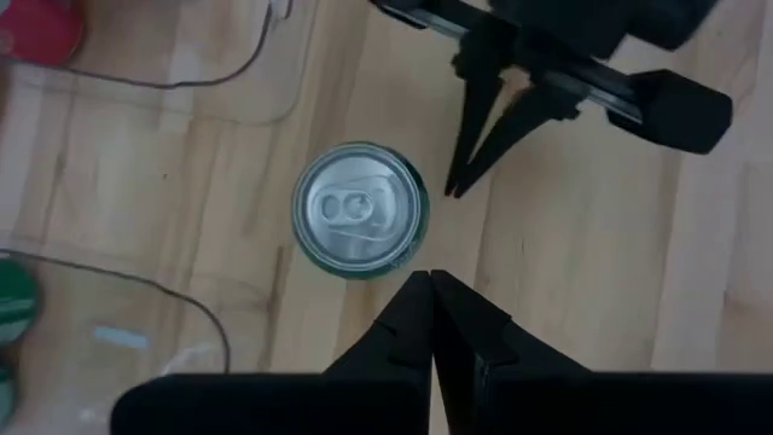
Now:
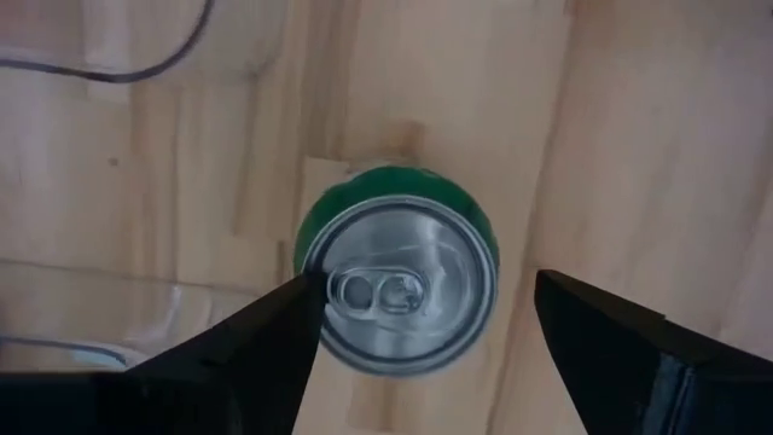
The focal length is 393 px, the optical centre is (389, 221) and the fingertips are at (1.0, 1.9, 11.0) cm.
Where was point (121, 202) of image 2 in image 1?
[163, 207]
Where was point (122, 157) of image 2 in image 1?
[171, 173]
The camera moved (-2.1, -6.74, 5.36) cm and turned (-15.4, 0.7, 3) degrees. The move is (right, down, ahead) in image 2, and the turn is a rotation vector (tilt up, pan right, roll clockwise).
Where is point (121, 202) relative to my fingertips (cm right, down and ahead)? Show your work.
Match in image 1: (163, 207)
Lens distortion: small
Corrected for the turn = (163, 207) rotated by (15.4, -0.7, -3) degrees = (143, 110)
Shift in y = 110 - 202 = -92 px
Pixels from centre = 110 - 221 = -111 px
Depth = (focal length * move down - pixels from centre * move ahead) / shift = (393 * (-6.74) - (-111) * 5.36) / (-92) = (-2648.82 - (-594.96)) / (-92) = -2053.86 / (-92) = 22.3 cm
Right of the camera ≈ -15.4 cm
Down from the camera ≈ -1.1 cm
Offset = (right, down, depth) - fingertips = (-15.4, -1.1, 22.3) - (1.0, 1.9, 11.0) = (-16.4, -3.0, 11.3) cm
Is that point where the fingertips would close? no
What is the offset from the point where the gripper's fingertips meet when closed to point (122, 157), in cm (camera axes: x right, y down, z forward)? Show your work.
Match in image 1: (171, 173)
Lens distortion: small
Corrected for the turn = (171, 173) rotated by (15.4, -0.7, -3) degrees = (144, 72)
Shift in y = 72 - 157 = -85 px
Pixels from centre = 72 - 221 = -149 px
Depth = (focal length * move down - pixels from centre * move ahead) / shift = (393 * (-6.74) - (-149) * 5.36) / (-85) = (-2648.82 - (-798.64)) / (-85) = -1850.18 / (-85) = 21.8 cm
Right of the camera ≈ -15.0 cm
Down from the camera ≈ -3.6 cm
Offset = (right, down, depth) - fingertips = (-15.0, -3.6, 21.8) - (1.0, 1.9, 11.0) = (-16.0, -5.5, 10.8) cm
Is that point where the fingertips would close? no
